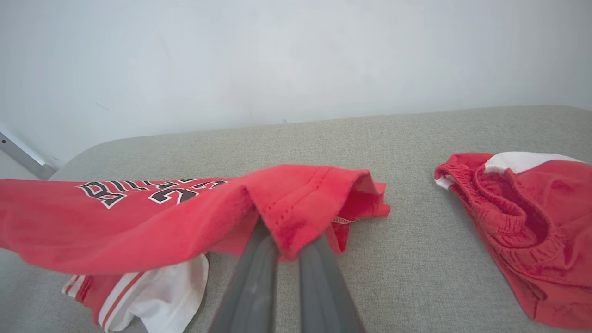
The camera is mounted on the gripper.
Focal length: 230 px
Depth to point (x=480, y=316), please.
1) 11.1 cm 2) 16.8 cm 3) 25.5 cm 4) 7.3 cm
2

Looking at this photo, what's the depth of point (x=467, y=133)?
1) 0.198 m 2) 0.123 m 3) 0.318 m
3

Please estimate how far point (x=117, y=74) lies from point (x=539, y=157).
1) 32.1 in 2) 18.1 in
1

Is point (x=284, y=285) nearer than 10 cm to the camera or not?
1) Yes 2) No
2

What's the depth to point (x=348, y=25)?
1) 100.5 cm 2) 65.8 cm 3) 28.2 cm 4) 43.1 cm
4

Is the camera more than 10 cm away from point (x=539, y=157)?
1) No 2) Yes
2

